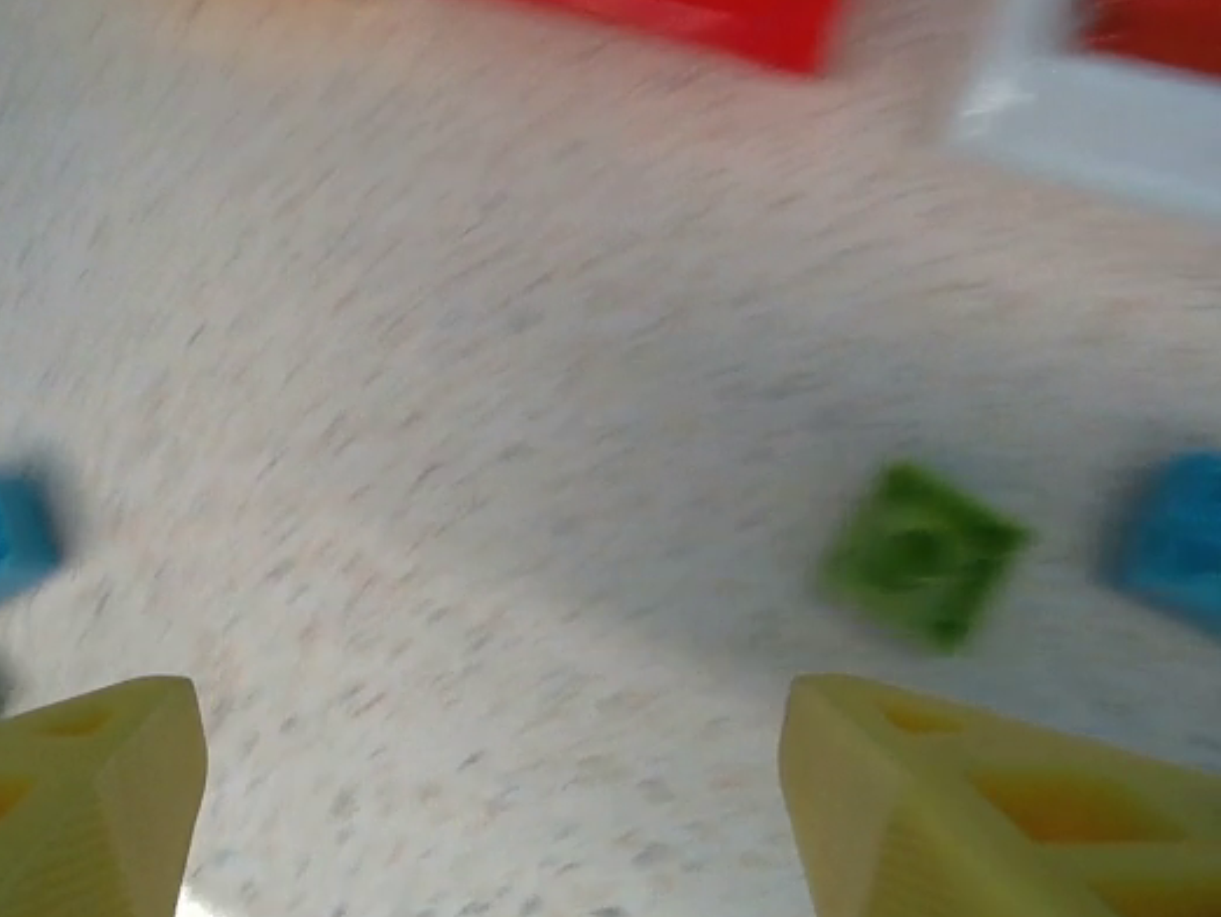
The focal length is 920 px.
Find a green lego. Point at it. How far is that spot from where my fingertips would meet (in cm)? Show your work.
Where the fingertips would meet: pixel (489, 721), depth ≈ 9.3 cm
Green lego: pixel (922, 550), depth ≈ 19.7 cm
Ahead = object depth − fingertip depth = 19.7 − 9.3 = 10.4 cm
Right of the fingertips ≈ 9.5 cm
Down from the fingertips ≈ 0.2 cm
Distance = √(ahead² + right² + down²) = √(10.4² + 9.5² + 0.2²) = 14.1 cm
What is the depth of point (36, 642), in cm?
25.6
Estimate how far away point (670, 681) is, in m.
0.219
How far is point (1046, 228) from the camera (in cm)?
23.2
